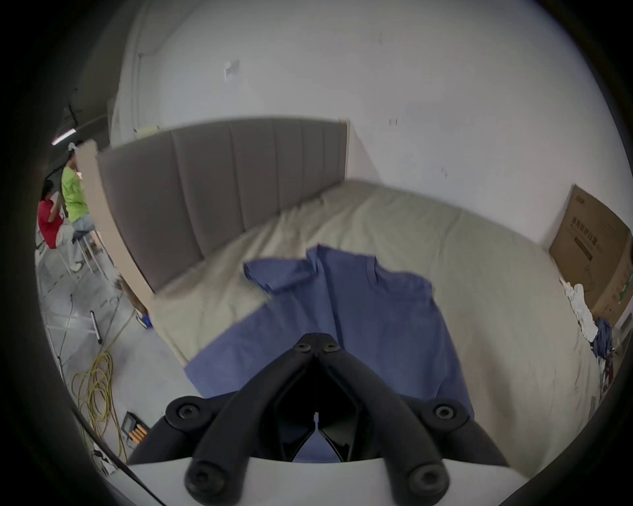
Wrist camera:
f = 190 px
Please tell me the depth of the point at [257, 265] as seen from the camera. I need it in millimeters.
388 mm

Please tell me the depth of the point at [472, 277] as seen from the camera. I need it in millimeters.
399 mm

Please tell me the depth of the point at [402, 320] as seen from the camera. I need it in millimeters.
315 mm

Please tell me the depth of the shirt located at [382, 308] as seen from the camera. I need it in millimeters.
337 mm

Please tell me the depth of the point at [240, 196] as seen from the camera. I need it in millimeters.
488 mm

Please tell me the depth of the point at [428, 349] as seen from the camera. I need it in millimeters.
262 mm

